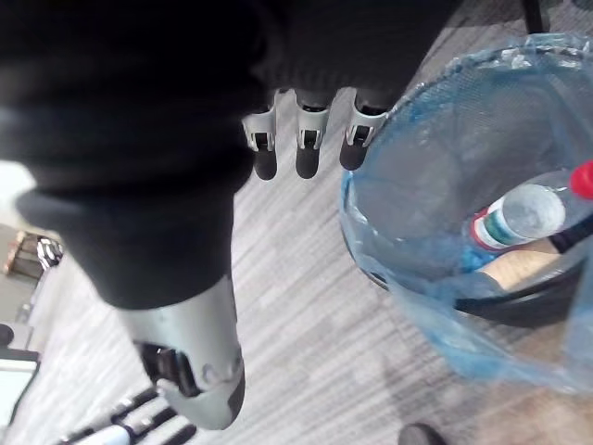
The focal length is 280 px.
1. Is pixel (188, 290) more distant from the camera than 1.2 inches?
Yes.
2. what depth is the small dark bin located at (528, 300) at
In inches, please.
10.0 inches.
3. Next, the distance between pixel (145, 333) and pixel (188, 290). In inches, please.
0.6 inches.
